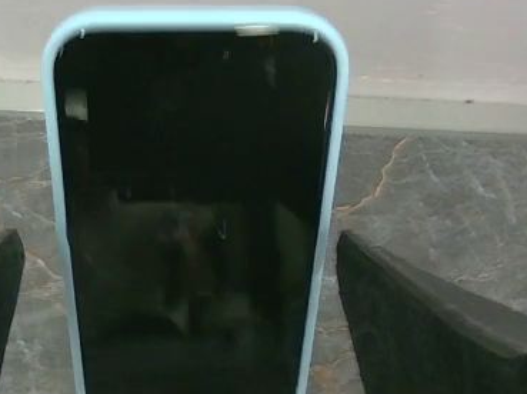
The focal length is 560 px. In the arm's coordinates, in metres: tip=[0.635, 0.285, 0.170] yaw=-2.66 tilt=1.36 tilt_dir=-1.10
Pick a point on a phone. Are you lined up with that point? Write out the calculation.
Phone: at (196, 119)
Where the gripper would land, going straight down: (178, 247)
Gap right in the image ≈ 0.004 m
Gap up in the image ≈ 0.021 m
Image right, in the arm's axes = (cos(yaw), sin(yaw)) = (cos(-2.66), sin(-2.66)) = (-0.886, -0.463)
Image up, in the arm's axes = (-sin(yaw), cos(yaw)) = (0.463, -0.886)
Move = gap right × image right + gap up × image up = 0.004 × (-0.886, -0.463) + 0.021 × (0.463, -0.886) = (0.006, -0.020) m
Target = tip + move = (0.635, 0.285) + (0.006, -0.020) = (0.641, 0.265) m
Distance to move = √(0.006² + (-0.020)²) = 0.021 m
Lined up (within 0.02 m)? 0.021 ≥ 0.02, so no
